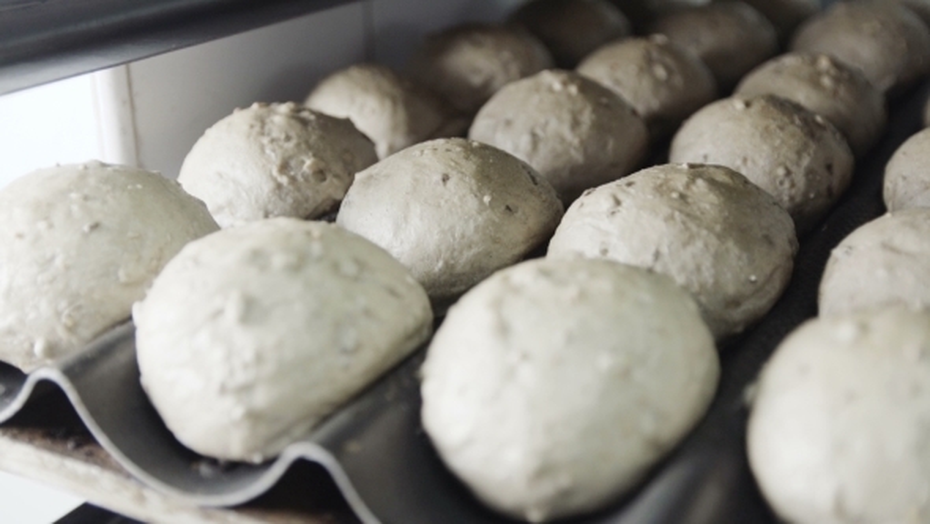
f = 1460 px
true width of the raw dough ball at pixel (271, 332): 9 centimeters
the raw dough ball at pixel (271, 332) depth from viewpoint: 43 centimeters
